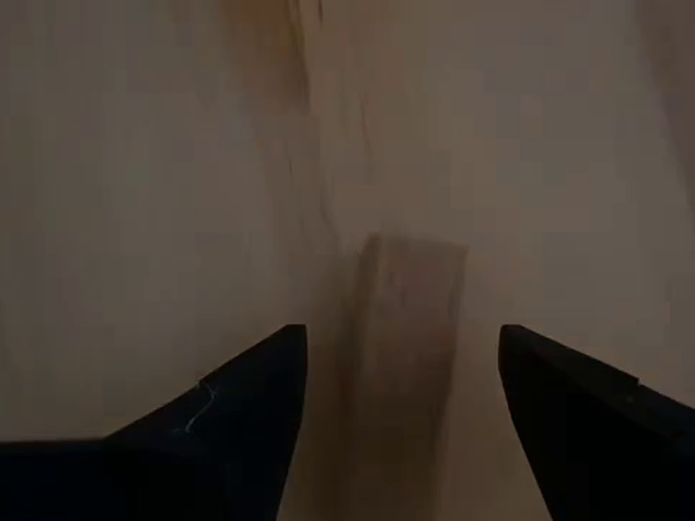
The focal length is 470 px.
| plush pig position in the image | not found |
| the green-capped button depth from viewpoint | not in view |
